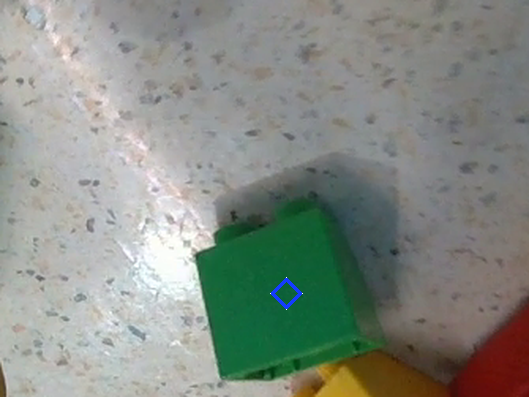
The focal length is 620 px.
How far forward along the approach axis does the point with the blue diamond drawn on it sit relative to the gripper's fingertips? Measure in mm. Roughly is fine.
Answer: approx. 35 mm
